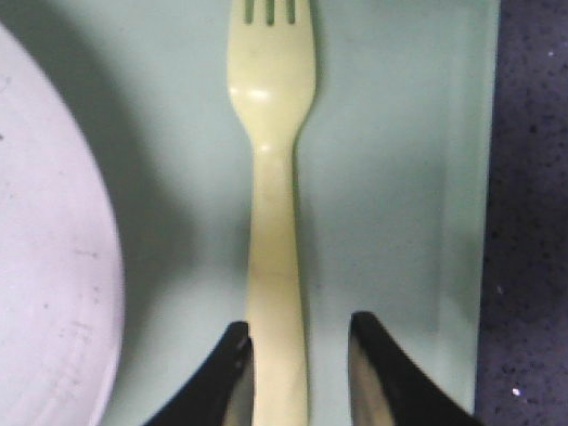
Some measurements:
pixel (413,368) z-depth = 8.9 cm
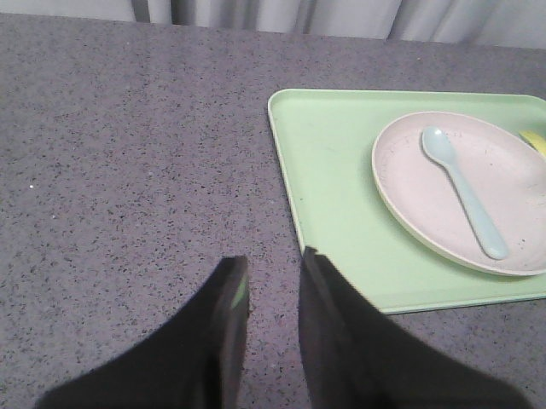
pixel (216,374) z-depth = 7.6 cm
